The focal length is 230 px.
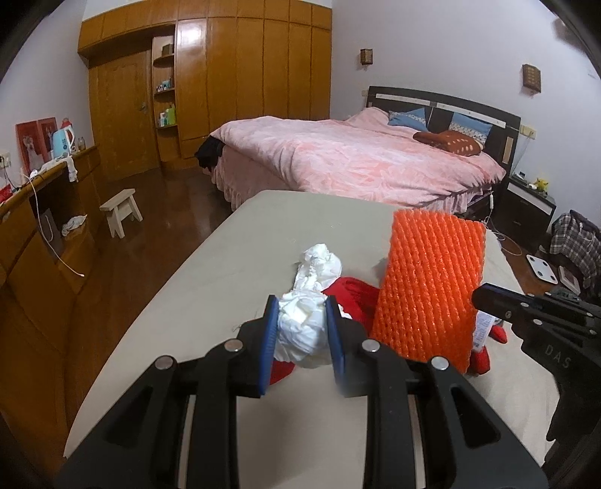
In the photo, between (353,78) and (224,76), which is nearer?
(224,76)

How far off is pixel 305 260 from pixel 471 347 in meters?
0.205

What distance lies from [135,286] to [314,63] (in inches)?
140.96

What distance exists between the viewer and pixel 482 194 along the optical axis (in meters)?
1.177

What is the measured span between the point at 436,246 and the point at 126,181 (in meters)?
3.535

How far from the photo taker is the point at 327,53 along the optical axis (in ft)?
8.712

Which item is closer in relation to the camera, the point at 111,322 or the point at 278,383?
the point at 278,383

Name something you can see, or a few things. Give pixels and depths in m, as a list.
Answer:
- crumpled white tissue wad (306, 327): 0.114 m
- beige table (210, 271): 0.305 m
- pink bed (357, 158): 0.709 m

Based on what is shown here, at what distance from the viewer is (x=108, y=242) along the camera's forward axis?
1229mm

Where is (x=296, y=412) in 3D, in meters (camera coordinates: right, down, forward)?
(-0.004, 0.139, 0.158)

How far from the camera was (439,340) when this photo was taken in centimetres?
15.2

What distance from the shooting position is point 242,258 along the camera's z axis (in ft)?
1.082

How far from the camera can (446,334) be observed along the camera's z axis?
0.494 feet

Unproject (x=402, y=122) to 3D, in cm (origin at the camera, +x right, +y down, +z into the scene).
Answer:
(100.2, -124.4, 191.8)

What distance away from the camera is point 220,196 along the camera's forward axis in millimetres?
1831

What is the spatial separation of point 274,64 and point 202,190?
2.097 meters

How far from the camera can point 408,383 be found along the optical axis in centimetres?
6.1
